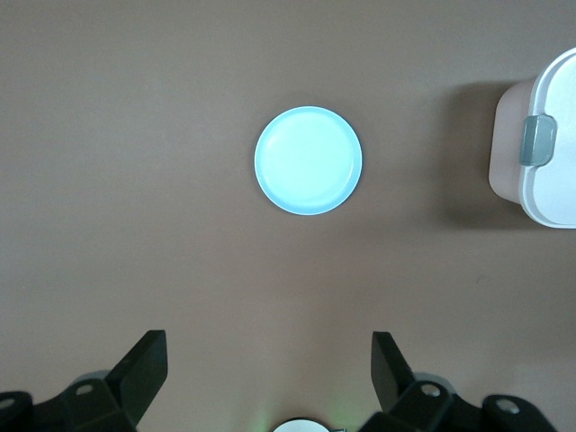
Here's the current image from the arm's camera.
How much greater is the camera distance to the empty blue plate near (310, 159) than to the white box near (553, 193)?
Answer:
146 millimeters.
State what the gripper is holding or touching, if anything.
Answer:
The gripper's jaws are open and don't appear to be holding anything.
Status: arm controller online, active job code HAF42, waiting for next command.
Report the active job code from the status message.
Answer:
The active job code is HAF42.
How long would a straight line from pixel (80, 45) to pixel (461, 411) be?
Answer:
725 millimeters.
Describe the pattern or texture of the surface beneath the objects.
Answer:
The surface is a plain greyish beige with no bold pattern, just soft shadows and faint reflections.
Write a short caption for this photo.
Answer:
A robot gripper hovers over a plain surface with a light blue plate and a white lidded container.
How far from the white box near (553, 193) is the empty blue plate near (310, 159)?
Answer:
360 millimeters.
